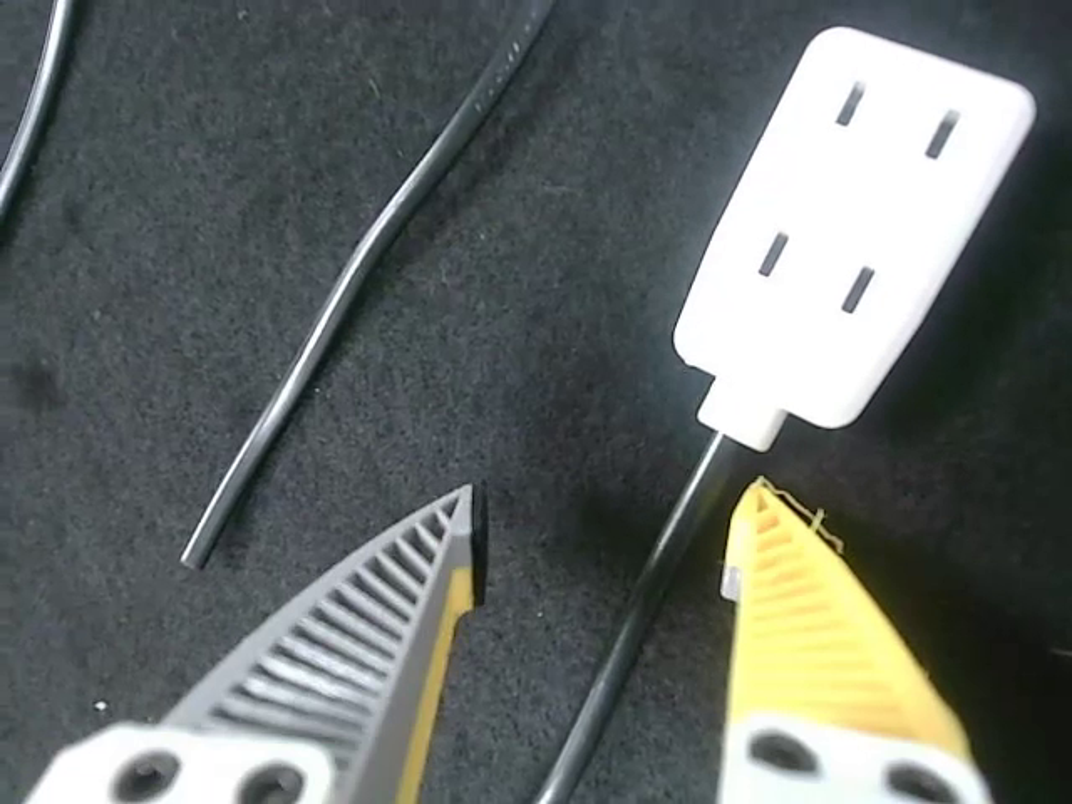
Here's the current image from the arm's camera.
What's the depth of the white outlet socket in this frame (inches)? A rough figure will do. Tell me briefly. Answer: 4 inches or so.
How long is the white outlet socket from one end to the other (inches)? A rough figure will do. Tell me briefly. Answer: My estimate is 2 inches.
